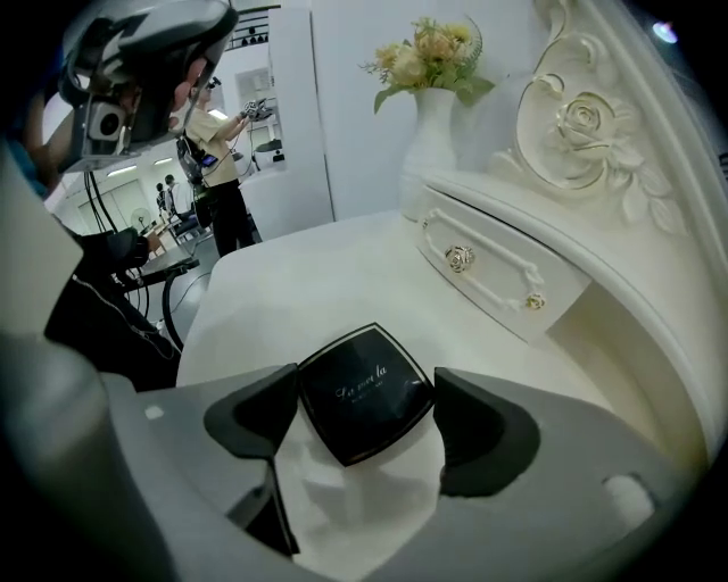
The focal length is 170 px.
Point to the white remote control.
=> no white remote control in view
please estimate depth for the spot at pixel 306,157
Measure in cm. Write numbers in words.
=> ninety-four centimetres
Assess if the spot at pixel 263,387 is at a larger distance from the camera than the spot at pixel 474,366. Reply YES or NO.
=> NO
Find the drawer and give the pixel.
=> 490,266
